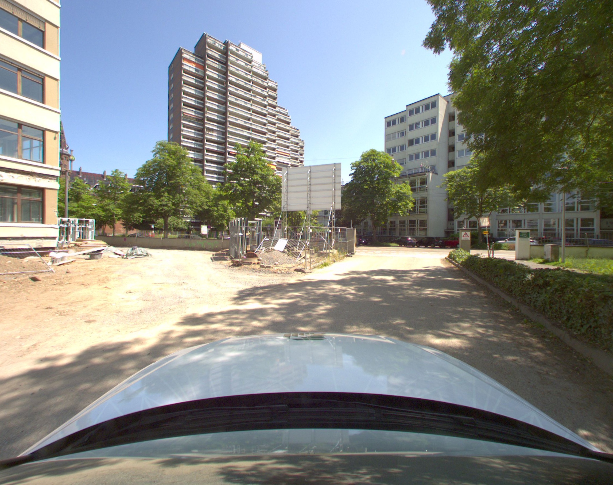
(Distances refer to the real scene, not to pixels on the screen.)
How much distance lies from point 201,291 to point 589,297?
787 centimetres

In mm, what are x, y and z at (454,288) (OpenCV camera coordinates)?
(4244, 1282, 7578)

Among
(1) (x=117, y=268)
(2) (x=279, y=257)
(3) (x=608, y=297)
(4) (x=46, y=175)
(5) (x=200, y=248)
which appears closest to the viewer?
(3) (x=608, y=297)

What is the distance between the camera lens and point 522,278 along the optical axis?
5433 millimetres

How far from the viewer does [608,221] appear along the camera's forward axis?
37.4 metres

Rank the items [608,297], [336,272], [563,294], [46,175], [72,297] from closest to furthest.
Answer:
[608,297]
[563,294]
[72,297]
[336,272]
[46,175]

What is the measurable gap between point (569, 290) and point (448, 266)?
30.7ft

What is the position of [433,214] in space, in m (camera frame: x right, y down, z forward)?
(21.01, -4.61, 43.23)

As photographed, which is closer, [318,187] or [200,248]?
[318,187]

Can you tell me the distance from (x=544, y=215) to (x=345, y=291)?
46.7 metres

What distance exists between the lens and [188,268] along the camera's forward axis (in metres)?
12.3

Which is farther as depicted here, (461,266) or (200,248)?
(200,248)

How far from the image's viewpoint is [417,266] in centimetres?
1270

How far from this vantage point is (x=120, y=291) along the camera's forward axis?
291 inches

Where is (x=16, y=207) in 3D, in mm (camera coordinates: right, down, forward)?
(-24069, -2856, 20902)

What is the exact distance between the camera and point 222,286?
8.36 meters

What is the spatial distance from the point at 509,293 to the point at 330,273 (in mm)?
5978

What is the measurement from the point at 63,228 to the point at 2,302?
21.6 metres

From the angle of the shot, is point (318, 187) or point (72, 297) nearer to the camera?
point (72, 297)

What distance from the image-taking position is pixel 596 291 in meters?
3.22

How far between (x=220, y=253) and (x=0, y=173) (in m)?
14.5

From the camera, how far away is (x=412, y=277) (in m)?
9.48

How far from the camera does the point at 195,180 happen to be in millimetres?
32676
